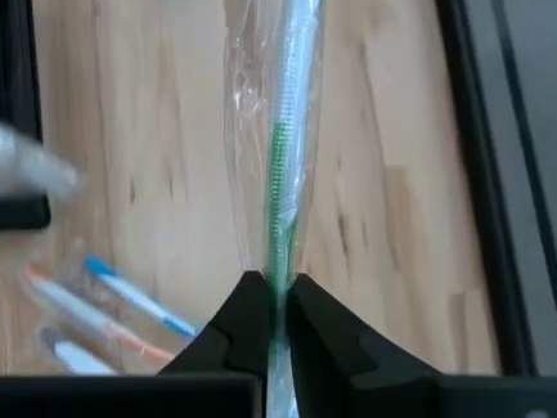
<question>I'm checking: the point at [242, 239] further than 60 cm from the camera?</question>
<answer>no</answer>
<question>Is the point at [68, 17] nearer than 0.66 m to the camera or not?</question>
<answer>yes</answer>
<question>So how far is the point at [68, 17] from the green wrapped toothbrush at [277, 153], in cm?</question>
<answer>The 3D distance between the point at [68, 17] and the green wrapped toothbrush at [277, 153] comes to 25.4 cm.</answer>
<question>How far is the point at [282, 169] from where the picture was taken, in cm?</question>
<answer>The camera is separated from the point at [282, 169] by 10.1 cm.</answer>
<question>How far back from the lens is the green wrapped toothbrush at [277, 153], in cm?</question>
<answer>The green wrapped toothbrush at [277, 153] appears at a camera distance of 10.1 cm.</answer>
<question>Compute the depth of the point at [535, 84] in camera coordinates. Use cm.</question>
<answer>The camera sees the point at [535, 84] at a depth of 202.5 cm.</answer>
